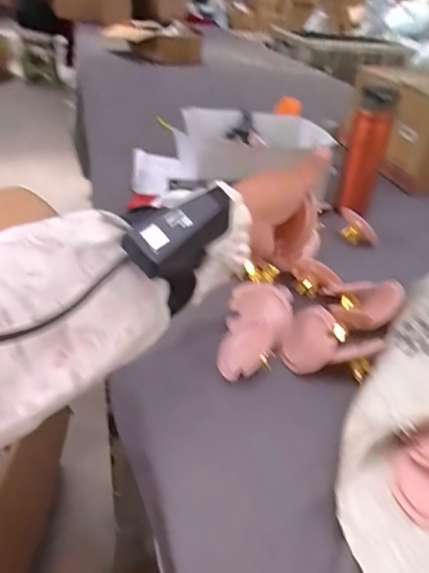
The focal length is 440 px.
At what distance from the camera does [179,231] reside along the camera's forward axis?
10.29 inches

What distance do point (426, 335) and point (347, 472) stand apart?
0.600ft

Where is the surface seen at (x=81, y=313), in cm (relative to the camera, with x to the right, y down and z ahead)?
(-7.7, 1.6, 25.5)

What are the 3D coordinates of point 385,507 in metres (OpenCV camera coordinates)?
(0.139, 0.179, 0.359)

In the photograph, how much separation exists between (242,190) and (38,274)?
0.601 feet

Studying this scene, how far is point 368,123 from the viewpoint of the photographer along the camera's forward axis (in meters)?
0.764

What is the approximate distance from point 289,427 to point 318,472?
5.4cm

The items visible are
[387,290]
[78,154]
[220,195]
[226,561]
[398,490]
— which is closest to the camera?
[220,195]

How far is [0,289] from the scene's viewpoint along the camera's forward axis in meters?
0.229

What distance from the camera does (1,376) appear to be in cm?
22.2

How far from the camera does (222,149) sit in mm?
976

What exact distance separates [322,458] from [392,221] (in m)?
0.570

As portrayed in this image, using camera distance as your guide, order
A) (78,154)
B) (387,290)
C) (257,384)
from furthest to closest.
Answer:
(78,154) → (387,290) → (257,384)

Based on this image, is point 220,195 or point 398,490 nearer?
point 220,195

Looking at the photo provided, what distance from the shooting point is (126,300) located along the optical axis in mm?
266

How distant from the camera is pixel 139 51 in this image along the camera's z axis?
2258mm

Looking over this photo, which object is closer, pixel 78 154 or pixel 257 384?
pixel 257 384

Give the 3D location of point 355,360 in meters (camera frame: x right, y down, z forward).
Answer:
(0.152, 0.079, 0.476)

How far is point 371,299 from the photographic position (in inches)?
22.66

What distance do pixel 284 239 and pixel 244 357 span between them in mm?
132

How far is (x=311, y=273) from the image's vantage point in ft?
1.988

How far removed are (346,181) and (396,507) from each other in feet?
1.964

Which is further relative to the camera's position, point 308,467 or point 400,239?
point 400,239
